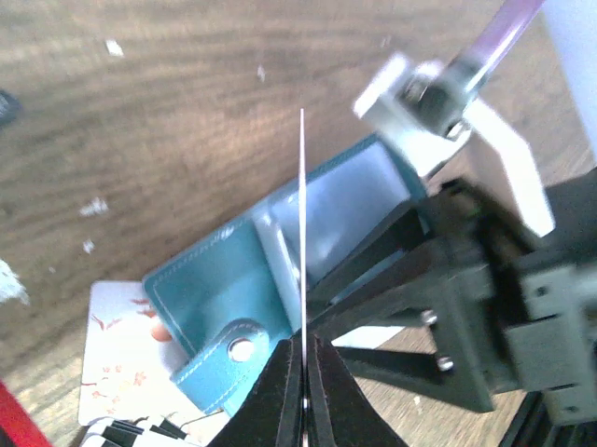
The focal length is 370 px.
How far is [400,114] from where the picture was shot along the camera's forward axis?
0.389 feet

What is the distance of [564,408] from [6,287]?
19.4 centimetres

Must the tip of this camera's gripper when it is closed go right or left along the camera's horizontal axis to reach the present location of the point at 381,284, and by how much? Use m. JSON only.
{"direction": "right", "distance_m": 0.029}

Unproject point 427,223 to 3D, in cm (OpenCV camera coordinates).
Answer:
(5.8, -0.2, 16.8)

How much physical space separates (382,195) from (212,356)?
13.5 cm

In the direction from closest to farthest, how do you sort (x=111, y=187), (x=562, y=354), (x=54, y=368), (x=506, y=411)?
(x=562, y=354), (x=54, y=368), (x=111, y=187), (x=506, y=411)

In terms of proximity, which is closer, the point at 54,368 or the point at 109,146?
the point at 54,368

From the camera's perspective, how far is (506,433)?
0.280 metres

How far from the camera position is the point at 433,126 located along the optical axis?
116 mm

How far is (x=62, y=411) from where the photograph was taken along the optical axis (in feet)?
0.438

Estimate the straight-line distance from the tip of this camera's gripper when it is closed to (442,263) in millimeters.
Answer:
55

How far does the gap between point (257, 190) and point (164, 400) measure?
0.107 meters

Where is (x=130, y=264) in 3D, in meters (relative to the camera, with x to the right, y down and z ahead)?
(-0.073, 0.016, 0.154)

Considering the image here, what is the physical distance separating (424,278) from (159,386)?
116 millimetres

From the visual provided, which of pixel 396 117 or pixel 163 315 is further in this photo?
pixel 163 315

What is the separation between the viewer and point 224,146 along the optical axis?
188 millimetres

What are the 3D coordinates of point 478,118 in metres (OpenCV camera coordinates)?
(0.055, -0.034, 0.113)

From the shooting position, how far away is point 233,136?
0.192 meters

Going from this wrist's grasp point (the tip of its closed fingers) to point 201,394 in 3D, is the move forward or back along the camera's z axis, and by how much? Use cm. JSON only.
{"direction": "forward", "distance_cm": 3.7}

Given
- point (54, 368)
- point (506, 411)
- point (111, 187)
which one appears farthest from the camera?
point (506, 411)

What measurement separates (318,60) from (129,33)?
0.113 m

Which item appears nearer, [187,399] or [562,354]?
[562,354]

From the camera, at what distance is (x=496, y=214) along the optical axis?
0.131 meters

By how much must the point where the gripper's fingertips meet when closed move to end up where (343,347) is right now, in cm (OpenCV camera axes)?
(1.8, 1.9, 6.6)

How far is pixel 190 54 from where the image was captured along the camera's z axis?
186 millimetres

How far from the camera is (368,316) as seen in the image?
136 mm

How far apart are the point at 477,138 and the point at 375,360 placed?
9.5cm
